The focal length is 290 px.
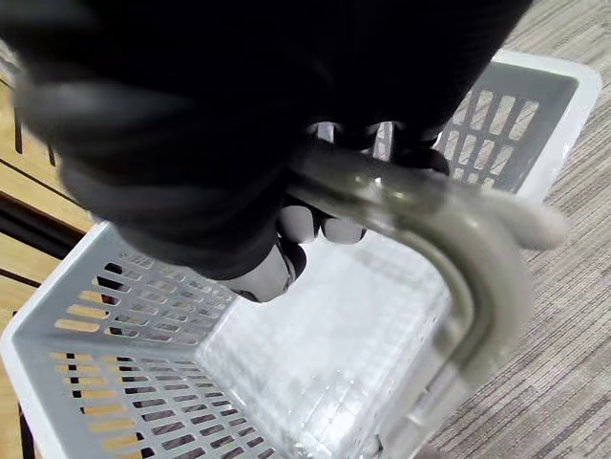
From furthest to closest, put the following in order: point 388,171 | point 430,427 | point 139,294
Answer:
point 139,294
point 430,427
point 388,171

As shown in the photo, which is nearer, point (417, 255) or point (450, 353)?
point (450, 353)

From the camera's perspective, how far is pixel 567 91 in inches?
6.21

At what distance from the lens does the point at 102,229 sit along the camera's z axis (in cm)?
24.1

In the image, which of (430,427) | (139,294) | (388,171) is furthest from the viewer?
(139,294)

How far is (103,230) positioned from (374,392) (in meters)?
0.302

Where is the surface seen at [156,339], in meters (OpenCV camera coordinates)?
(-0.156, 0.109, 0.318)

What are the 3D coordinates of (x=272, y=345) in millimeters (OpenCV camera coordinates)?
(-31, 128, 353)

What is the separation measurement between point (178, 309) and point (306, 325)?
5.91 inches

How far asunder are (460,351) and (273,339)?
307 mm

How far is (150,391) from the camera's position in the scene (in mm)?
267

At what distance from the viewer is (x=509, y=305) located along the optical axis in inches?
2.37

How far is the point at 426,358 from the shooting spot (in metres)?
0.083

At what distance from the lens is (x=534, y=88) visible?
170 mm

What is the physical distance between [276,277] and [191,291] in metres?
0.259

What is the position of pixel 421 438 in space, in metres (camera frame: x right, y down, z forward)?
(0.044, 0.071, 0.103)

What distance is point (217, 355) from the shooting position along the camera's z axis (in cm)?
36.9

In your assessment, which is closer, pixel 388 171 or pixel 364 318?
pixel 388 171

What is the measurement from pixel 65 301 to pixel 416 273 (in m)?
0.341

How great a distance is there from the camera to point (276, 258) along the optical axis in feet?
0.315

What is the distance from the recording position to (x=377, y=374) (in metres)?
0.309

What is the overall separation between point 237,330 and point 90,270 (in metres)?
0.186

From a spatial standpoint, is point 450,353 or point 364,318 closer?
point 450,353
